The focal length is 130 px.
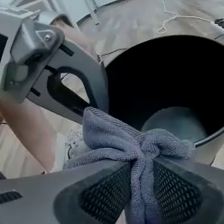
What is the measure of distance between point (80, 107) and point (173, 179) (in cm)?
14.2

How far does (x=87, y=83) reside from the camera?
153 mm

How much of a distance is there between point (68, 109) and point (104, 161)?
9.3 centimetres

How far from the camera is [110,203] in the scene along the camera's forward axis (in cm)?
8.4

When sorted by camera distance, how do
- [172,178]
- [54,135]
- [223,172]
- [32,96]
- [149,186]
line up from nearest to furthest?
[223,172], [172,178], [149,186], [32,96], [54,135]

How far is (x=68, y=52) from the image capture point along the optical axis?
0.427 ft

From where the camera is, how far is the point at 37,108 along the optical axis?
0.32 meters

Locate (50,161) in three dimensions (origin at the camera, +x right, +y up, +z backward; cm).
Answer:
(-16.0, -13.0, -33.0)

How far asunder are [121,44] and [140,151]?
0.94 meters

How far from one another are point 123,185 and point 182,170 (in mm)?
48

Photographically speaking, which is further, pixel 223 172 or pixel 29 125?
pixel 29 125

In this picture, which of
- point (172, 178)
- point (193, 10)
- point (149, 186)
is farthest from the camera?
point (193, 10)

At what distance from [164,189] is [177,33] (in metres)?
0.90

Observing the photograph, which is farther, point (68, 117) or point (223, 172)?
point (68, 117)

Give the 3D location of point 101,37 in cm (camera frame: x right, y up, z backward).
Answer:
(-13.5, 74.4, -119.3)

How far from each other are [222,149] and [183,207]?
0.31 m

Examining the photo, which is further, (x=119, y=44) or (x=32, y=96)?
(x=119, y=44)

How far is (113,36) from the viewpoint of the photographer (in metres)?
1.06

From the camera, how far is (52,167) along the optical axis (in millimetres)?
332

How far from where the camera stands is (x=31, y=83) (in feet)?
0.46

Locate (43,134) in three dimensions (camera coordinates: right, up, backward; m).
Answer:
(-0.175, -0.059, -0.326)

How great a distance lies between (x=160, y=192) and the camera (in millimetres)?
94

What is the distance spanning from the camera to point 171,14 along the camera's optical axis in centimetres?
91.4
